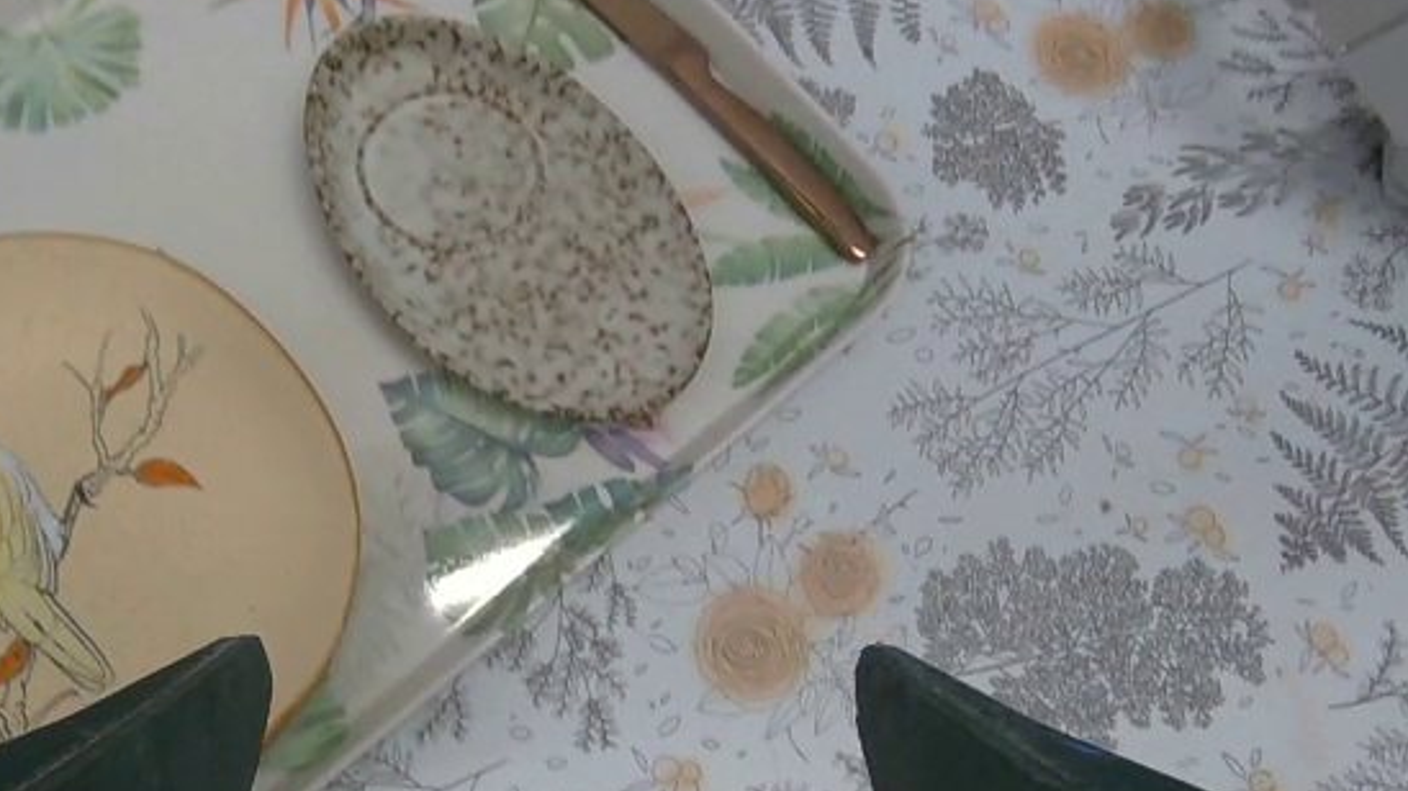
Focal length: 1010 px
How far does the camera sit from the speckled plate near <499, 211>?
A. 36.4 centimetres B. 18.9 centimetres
A
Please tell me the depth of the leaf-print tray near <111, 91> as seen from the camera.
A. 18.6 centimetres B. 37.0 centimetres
B
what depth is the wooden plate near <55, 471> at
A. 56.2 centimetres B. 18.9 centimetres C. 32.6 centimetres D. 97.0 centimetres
C
